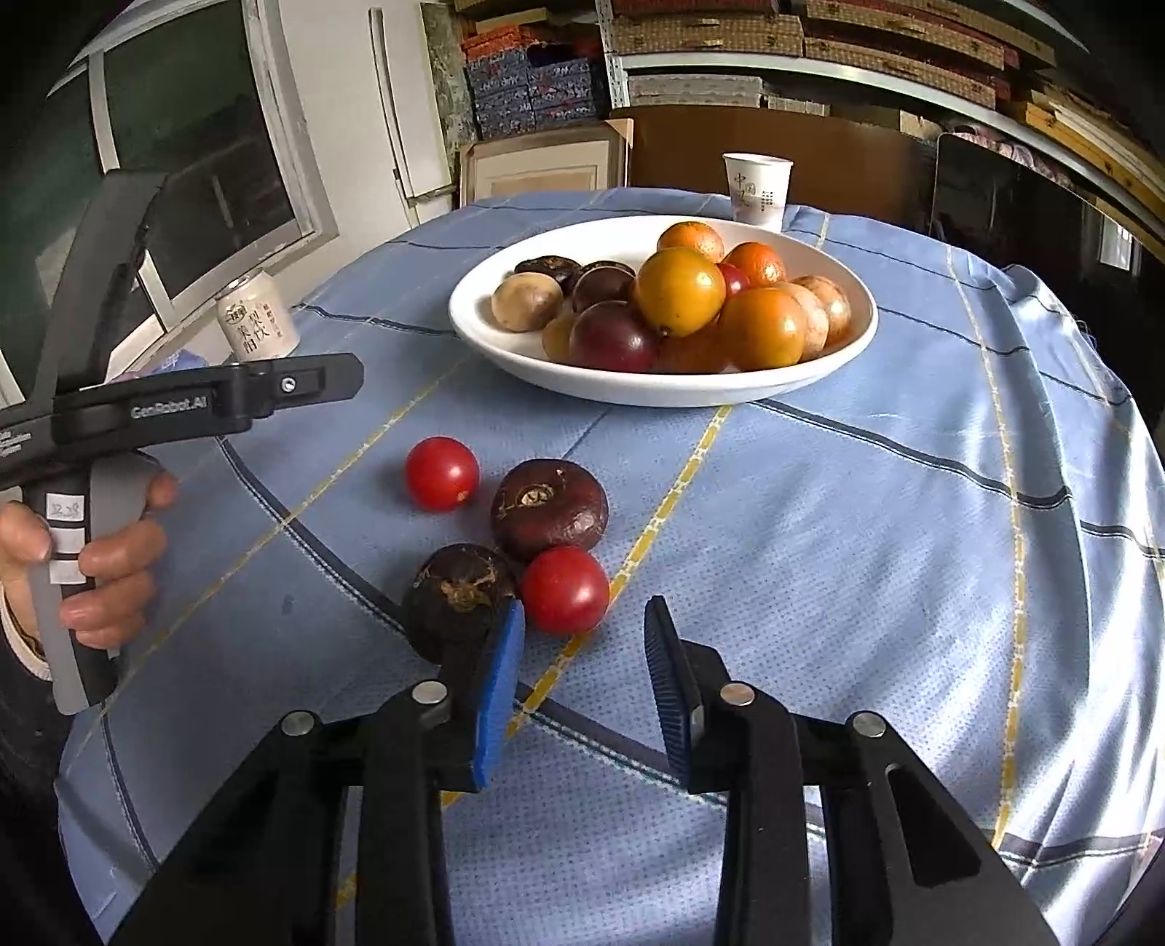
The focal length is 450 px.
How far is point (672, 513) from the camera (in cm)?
16.9
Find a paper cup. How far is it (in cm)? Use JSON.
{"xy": [758, 179], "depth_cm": 33.8}
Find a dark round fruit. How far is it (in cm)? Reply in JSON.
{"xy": [547, 503], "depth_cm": 15.3}
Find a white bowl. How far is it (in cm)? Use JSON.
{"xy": [617, 238], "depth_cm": 32.5}
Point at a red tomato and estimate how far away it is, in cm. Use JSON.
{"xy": [443, 474], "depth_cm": 16.7}
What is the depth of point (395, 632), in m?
0.15
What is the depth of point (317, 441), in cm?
23.5
